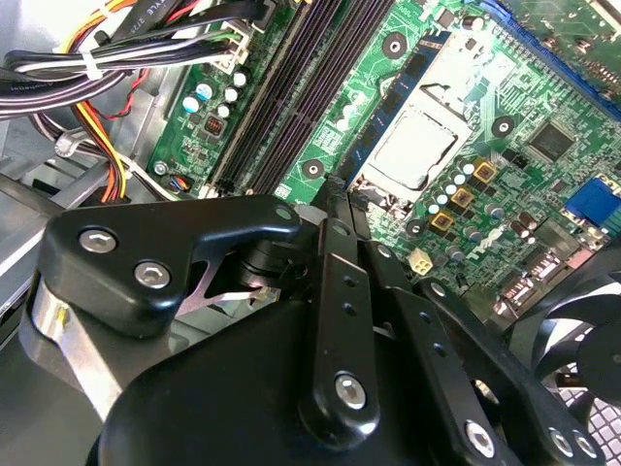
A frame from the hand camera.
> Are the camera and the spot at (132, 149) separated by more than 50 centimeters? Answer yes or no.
No
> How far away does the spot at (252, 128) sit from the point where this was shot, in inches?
Around 8 inches
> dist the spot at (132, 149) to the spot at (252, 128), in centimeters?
Around 7 centimeters
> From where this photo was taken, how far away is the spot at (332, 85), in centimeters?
Around 19 centimeters
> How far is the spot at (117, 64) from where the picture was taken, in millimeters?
Around 128 millimeters
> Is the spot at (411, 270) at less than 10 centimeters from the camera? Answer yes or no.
No
